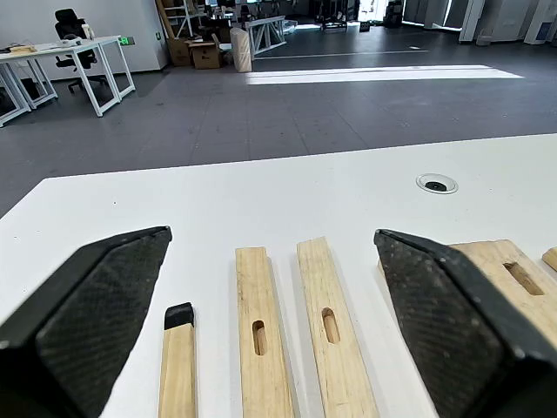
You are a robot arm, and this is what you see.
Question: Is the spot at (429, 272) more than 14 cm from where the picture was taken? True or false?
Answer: False

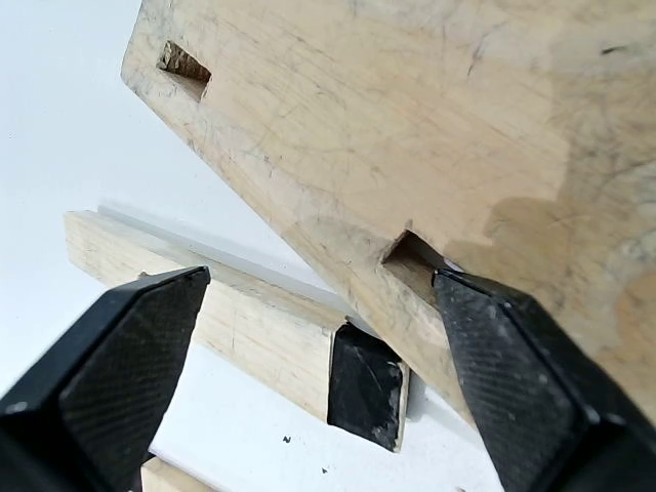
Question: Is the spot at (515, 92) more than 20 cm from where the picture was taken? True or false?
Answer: False

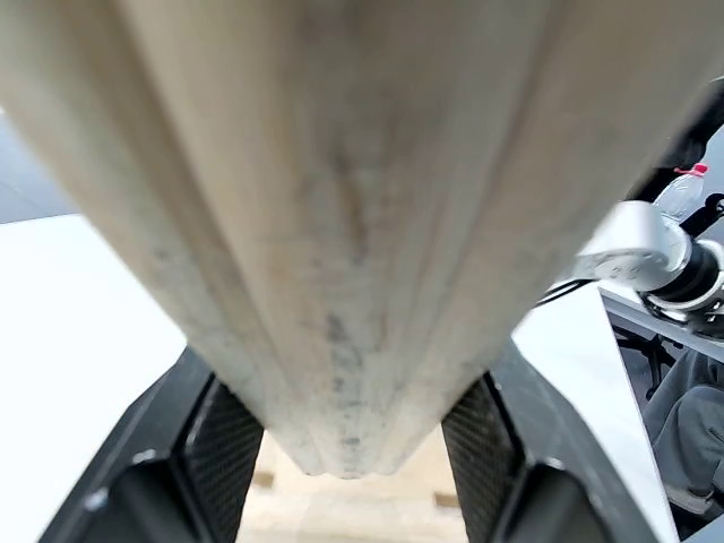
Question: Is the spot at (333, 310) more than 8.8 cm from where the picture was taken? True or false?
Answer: False

